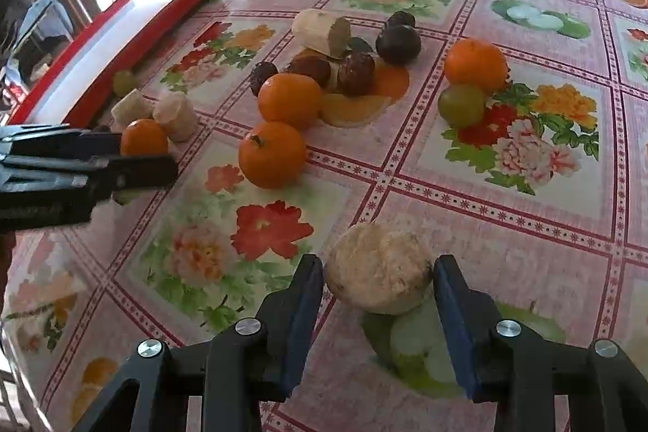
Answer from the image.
Q: If this photo were flipped top-to-bottom, which side of the pale round chunk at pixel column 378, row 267 would the orange at pixel column 271, row 154 be on: right or left?
A: left
Q: If the image were displayed upside down on a monitor, which of the green grape at pixel column 460, row 104 or the pale round chunk would a viewer see further up the screen?
A: the pale round chunk
Q: A box must be placed so both the green grape at pixel column 460, row 104 and the orange at pixel column 271, row 154 are to its right in the image. Which one should it sit just beside, the green grape at pixel column 460, row 104 or the orange at pixel column 271, row 154?
A: the orange
Q: Moving the green grape at pixel column 460, row 104 which way, right or left, would make it more off-centre in the picture?
A: right
